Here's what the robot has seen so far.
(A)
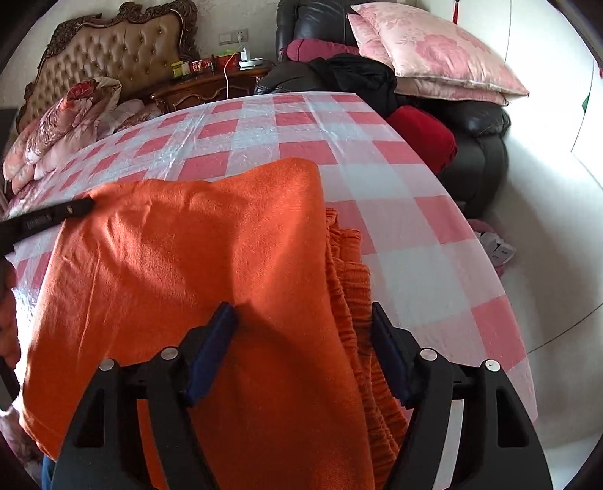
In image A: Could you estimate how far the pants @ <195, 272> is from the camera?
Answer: Estimated at 11.7 centimetres.
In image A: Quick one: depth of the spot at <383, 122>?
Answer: Roughly 30.9 centimetres.
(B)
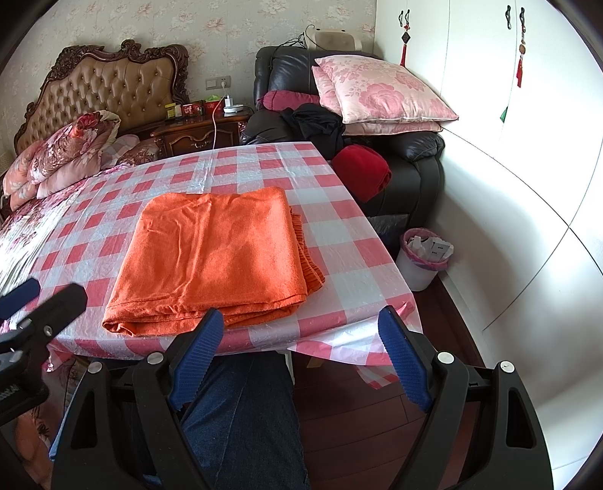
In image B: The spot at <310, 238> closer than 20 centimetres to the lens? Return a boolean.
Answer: False
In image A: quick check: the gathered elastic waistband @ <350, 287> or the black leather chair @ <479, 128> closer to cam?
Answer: The gathered elastic waistband.
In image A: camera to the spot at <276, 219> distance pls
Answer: About 12.1 centimetres.
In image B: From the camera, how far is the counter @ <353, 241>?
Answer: Maybe 35.8 centimetres.
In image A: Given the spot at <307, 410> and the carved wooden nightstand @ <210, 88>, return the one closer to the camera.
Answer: The spot at <307, 410>, I think.
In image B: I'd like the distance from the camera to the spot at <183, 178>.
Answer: 50.5 centimetres or so.
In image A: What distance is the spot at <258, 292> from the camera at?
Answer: The spot at <258, 292> sits about 10.2 centimetres away.
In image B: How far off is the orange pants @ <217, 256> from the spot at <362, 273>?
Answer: Straight line: 19.5 centimetres.
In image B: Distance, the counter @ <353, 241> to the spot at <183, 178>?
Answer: About 42.7 centimetres apart.
